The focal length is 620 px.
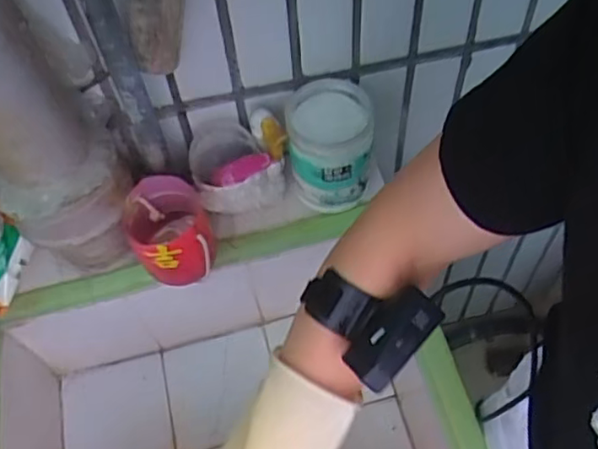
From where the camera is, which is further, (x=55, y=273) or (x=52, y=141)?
(x=55, y=273)

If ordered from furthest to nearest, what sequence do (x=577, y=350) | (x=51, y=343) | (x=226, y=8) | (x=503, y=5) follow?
1. (x=51, y=343)
2. (x=503, y=5)
3. (x=226, y=8)
4. (x=577, y=350)

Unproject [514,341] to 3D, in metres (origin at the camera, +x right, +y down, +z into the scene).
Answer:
(0.519, 0.282, 1.501)

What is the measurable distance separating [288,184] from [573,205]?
18.77 inches

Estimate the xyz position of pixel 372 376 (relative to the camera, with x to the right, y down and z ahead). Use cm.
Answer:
(4.7, 9.9, 40.3)

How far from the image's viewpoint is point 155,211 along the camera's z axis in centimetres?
74.3

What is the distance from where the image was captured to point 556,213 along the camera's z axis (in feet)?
1.218

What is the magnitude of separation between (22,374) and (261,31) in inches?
22.51

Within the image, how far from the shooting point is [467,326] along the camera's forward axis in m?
1.540

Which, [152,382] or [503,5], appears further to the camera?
[152,382]

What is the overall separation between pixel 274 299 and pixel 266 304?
0.016 m

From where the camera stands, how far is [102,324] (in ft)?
2.829

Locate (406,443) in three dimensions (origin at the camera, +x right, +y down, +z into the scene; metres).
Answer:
(0.138, 0.280, 0.797)

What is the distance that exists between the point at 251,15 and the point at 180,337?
18.97 inches

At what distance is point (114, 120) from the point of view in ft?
2.486

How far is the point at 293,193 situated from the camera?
824 millimetres

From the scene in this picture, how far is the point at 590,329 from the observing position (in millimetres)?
377

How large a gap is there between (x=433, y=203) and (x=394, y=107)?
1.487 feet

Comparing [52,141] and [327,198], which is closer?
[52,141]

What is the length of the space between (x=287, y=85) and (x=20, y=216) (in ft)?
1.130

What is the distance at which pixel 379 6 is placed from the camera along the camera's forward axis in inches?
27.68

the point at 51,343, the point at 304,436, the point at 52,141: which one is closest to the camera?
the point at 304,436

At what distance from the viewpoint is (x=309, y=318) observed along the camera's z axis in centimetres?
45.5
